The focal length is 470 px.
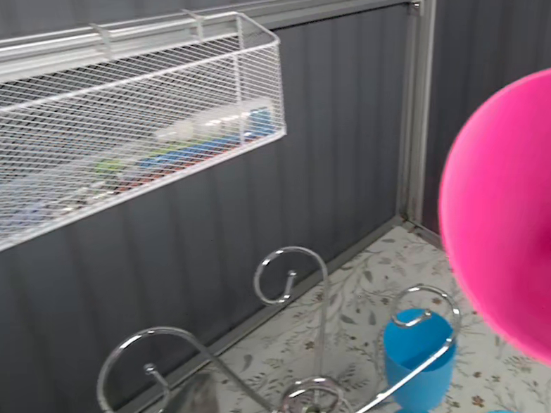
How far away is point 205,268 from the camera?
0.76 m

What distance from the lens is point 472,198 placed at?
152mm

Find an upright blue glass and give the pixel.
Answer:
[420,395]

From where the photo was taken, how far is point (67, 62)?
49.9 centimetres

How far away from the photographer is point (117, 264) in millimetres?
668

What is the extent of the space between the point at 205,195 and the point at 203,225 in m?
0.04

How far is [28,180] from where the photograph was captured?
0.45 m

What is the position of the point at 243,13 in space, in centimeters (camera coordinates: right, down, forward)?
(-3.7, -22.0, 57.6)

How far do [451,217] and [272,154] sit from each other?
605 millimetres

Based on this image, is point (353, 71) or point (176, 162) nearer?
point (176, 162)

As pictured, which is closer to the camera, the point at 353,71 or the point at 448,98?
the point at 353,71

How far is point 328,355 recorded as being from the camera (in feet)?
2.46

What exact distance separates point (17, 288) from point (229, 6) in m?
0.37

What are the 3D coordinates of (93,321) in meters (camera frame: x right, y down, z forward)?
(-0.210, 0.124, 0.682)

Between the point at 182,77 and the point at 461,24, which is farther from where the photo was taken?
the point at 461,24

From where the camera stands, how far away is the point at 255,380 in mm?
739

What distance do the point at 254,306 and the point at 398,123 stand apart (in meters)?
0.41

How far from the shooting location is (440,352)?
523mm
